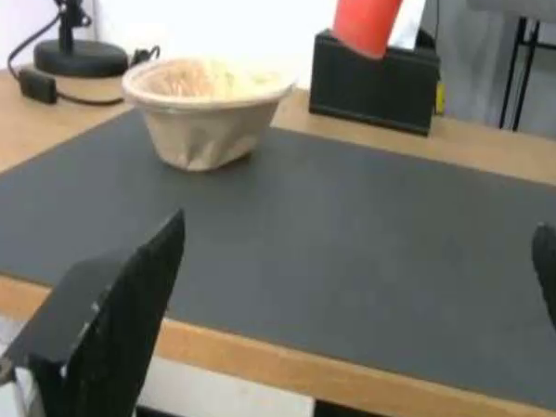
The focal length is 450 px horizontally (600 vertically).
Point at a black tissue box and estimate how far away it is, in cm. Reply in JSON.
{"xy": [376, 84], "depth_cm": 70.9}
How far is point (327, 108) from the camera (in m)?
0.73
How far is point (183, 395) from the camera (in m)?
1.25
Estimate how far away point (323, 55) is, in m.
0.71
